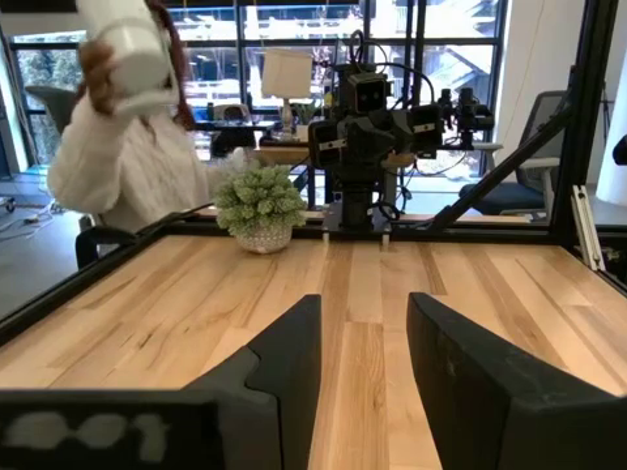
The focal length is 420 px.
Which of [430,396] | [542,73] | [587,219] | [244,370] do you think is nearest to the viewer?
[244,370]

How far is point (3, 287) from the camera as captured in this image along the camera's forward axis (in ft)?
8.781

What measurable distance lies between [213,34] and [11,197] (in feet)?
8.478

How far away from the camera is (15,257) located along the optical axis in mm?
3151

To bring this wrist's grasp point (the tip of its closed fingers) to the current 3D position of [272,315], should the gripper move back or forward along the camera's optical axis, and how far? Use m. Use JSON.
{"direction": "forward", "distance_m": 0.405}

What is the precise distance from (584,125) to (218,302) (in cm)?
64.7

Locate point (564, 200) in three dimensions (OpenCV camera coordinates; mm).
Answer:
(445, -61, 728)

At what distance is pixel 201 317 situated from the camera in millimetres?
513

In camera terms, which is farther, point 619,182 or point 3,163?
point 3,163

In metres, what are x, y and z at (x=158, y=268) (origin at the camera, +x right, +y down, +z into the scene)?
(-0.238, 0.052, 0.660)

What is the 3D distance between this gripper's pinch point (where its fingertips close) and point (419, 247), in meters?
0.655

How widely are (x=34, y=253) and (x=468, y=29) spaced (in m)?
4.039

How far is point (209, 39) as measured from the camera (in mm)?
3994

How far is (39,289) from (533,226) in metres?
2.829

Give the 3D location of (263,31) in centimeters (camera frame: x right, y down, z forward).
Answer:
(-45.7, -185.9, 389.4)

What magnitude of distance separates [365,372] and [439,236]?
0.431 m

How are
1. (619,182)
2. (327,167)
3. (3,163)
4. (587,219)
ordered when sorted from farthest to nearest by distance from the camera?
1. (3,163)
2. (619,182)
3. (587,219)
4. (327,167)

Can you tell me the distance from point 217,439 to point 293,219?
655 mm

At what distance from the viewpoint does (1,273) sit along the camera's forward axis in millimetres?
2898

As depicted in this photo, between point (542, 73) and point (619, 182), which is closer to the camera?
point (619, 182)

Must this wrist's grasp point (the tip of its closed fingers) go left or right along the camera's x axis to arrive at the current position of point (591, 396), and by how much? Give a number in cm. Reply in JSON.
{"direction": "right", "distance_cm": 2.5}

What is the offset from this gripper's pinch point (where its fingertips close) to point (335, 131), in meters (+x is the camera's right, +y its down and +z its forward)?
(0.016, -0.161, 0.468)

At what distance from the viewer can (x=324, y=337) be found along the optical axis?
46.6cm

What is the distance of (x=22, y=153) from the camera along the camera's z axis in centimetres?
455.8

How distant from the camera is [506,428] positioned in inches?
2.32

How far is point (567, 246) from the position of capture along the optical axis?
2.415ft

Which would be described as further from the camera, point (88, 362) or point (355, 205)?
point (355, 205)
